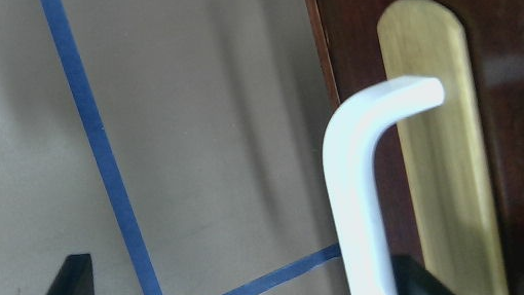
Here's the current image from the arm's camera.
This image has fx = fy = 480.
[request] What distance is the white handle from the robot's fingertips?
[reply] 6.4 centimeters
